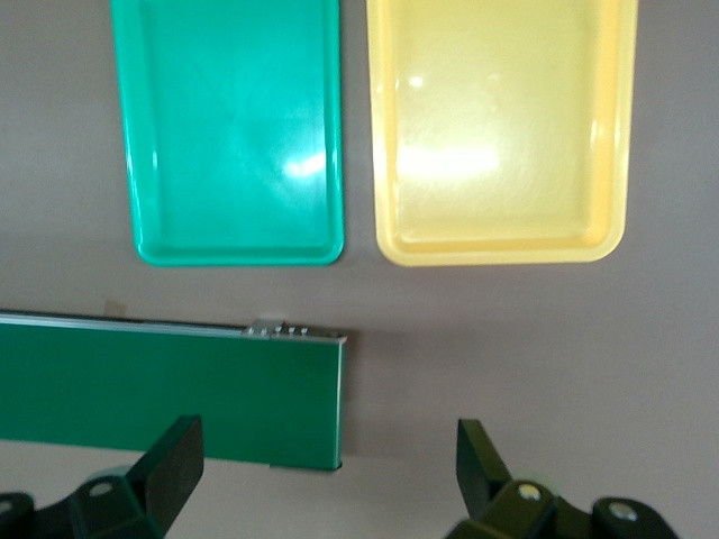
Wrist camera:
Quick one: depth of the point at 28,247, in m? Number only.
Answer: 0.554
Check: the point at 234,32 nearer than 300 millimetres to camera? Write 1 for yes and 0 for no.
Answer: 0
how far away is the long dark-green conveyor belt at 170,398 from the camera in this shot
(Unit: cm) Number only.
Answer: 49.2
